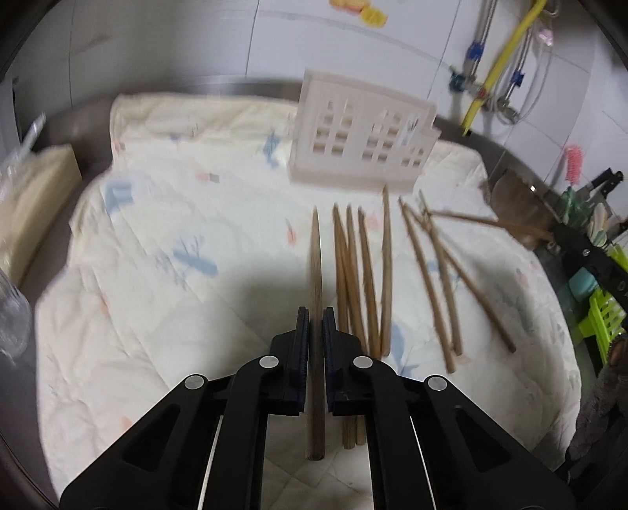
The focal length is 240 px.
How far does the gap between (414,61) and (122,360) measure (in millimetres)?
551

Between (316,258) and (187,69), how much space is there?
0.34m

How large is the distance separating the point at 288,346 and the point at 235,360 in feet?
0.28

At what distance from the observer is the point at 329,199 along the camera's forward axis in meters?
0.29

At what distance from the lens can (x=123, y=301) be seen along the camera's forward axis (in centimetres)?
14.7

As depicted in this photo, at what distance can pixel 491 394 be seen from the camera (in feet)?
0.50

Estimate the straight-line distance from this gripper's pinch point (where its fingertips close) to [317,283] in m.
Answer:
0.07

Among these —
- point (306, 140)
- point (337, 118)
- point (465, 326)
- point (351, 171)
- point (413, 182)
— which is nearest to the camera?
point (465, 326)

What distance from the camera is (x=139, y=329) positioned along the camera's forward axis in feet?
0.46

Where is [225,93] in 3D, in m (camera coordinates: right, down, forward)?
(-0.128, -0.227, 0.271)

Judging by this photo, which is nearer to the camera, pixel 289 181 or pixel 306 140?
pixel 306 140

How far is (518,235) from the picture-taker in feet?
1.11

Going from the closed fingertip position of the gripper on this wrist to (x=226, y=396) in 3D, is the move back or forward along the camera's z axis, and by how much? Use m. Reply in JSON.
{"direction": "back", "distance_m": 0.068}

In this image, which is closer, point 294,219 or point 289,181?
point 294,219

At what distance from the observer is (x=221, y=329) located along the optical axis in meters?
0.16

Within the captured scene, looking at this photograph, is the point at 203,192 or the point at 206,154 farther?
the point at 206,154

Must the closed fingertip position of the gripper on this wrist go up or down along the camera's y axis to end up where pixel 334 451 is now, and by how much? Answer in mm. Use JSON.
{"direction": "down", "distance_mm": 92}

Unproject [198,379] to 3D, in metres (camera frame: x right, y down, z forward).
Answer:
(-0.037, 0.040, 0.062)

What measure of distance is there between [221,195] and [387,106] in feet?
0.70

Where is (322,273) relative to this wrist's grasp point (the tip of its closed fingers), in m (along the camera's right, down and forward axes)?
(0.005, -0.017, 0.083)

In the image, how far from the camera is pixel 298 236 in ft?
0.78

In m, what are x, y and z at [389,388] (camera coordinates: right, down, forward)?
(0.021, 0.040, 0.061)

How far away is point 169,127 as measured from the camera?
26.3 centimetres

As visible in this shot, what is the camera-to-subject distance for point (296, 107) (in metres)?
0.31

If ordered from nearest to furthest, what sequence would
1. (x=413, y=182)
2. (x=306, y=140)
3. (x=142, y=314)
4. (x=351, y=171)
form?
(x=142, y=314), (x=306, y=140), (x=351, y=171), (x=413, y=182)

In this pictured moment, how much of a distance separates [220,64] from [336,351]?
0.39 metres

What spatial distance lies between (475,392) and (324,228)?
222 millimetres
